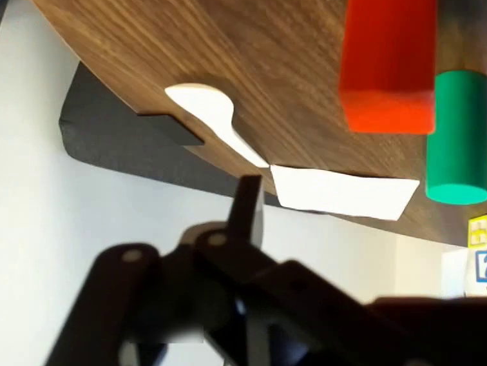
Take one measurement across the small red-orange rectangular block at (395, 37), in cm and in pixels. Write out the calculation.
Actual size ≈ 2.9 cm
Endpoints: (344, 36), (434, 39)
Size in pixels = sqrt((434 - 344)^2 + (39 - 36)^2) = 90 px
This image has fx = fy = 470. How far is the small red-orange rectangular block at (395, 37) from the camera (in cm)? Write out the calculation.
Distance from the camera = focal length * actual size / size in pixels = 470 * 2.9 / 90 = 15.1 cm
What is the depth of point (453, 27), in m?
0.207
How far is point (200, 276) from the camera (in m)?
0.112
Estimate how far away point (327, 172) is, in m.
0.390
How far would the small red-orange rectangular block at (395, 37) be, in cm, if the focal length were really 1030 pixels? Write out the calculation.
Distance from the camera = focal length * actual size / size in pixels = 1030 * 2.9 / 90 = 33.2 cm
